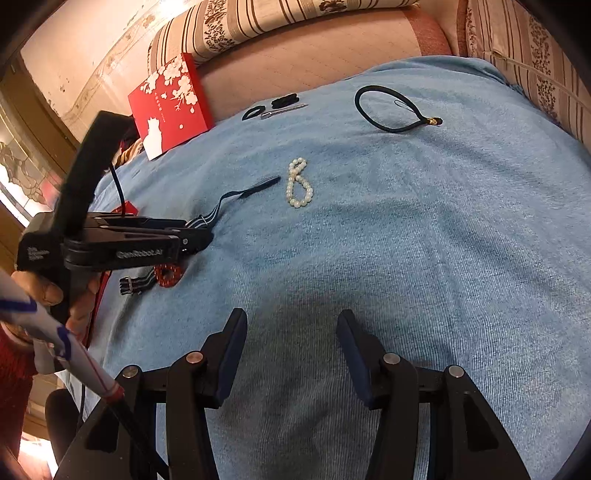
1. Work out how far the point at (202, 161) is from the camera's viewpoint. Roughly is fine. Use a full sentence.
The depth at the point at (202, 161) is 33 cm.
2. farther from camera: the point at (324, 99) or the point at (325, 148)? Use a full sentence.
Ranking the point at (324, 99) and the point at (325, 148) by depth, the farther comes out as the point at (324, 99).
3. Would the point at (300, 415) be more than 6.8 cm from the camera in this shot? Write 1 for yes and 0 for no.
1
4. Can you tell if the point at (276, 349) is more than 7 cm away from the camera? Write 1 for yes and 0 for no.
1
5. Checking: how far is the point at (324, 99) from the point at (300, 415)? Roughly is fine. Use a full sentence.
The distance of the point at (324, 99) from the point at (300, 415) is about 41 cm.
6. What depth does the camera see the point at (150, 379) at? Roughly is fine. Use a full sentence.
The estimated depth of the point at (150, 379) from the camera is 6 cm.
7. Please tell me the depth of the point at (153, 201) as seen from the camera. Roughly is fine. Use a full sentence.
From the viewpoint of this photo, the point at (153, 201) is 33 cm away.
